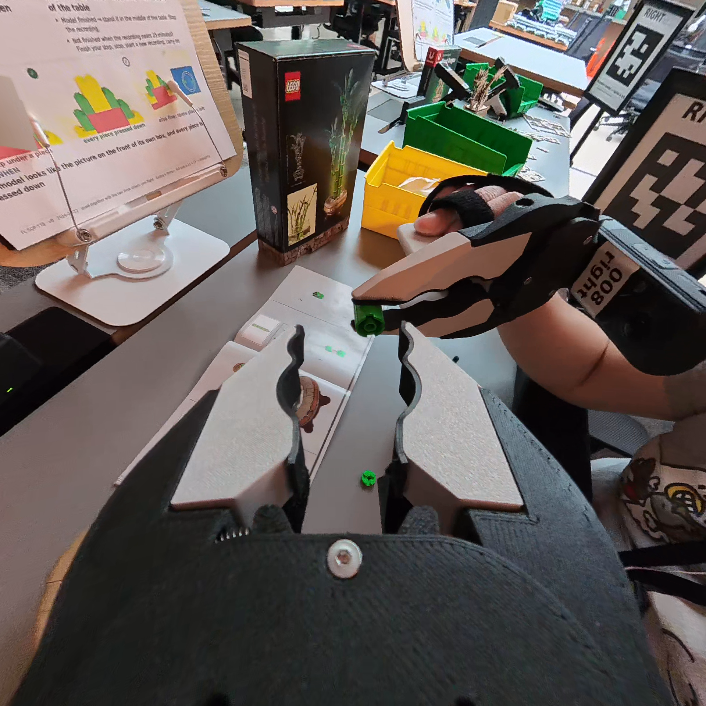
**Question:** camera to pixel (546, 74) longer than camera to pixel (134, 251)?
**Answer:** Yes

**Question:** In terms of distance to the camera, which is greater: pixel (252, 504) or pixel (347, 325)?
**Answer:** Pixel (347, 325)

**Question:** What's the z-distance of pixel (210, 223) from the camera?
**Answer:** 21.5 in

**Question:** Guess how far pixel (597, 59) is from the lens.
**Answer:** 159.9 in

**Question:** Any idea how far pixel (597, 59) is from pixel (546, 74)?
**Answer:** 173.5 in

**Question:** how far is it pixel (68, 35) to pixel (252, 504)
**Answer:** 16.6 in

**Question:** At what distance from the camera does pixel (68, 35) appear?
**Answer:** 10.0 in

